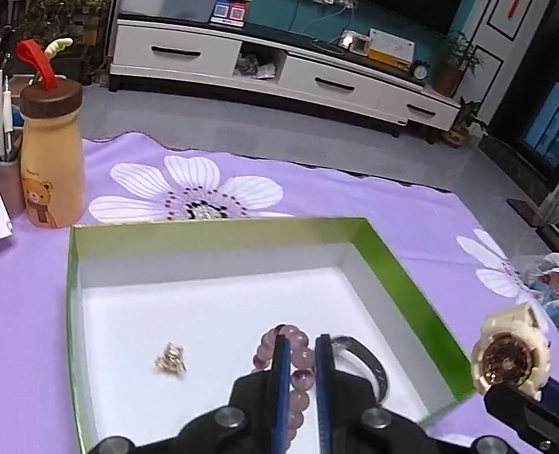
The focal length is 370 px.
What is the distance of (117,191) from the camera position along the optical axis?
405mm

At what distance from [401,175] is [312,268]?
4.993ft

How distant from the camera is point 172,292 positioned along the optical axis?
0.319 m

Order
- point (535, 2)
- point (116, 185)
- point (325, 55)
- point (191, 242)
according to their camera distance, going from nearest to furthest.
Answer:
point (191, 242) → point (116, 185) → point (325, 55) → point (535, 2)

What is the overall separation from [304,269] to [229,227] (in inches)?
4.41

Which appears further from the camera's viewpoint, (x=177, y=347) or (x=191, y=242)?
(x=191, y=242)

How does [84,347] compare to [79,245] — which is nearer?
[84,347]

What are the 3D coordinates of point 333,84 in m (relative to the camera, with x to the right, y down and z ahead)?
(0.279, -0.755, 1.865)

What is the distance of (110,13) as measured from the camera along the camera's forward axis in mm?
1452

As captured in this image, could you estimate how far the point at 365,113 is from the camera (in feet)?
6.636

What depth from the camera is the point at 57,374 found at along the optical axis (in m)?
0.226

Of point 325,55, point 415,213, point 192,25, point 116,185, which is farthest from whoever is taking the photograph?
point 325,55

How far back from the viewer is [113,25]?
55.50 inches

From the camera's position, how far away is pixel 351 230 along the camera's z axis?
0.372 m

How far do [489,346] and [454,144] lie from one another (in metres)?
2.673

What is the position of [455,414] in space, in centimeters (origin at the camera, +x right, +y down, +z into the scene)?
(16.5, 17.6, 29.2)

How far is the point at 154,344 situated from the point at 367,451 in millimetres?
243

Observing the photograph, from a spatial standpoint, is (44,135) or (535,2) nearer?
(44,135)

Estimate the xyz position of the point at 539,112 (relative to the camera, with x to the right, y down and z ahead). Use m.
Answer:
(2.070, -0.967, 2.374)

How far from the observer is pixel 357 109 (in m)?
1.993

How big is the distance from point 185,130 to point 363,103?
101.9 centimetres

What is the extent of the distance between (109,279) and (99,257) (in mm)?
27

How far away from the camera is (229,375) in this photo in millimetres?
272
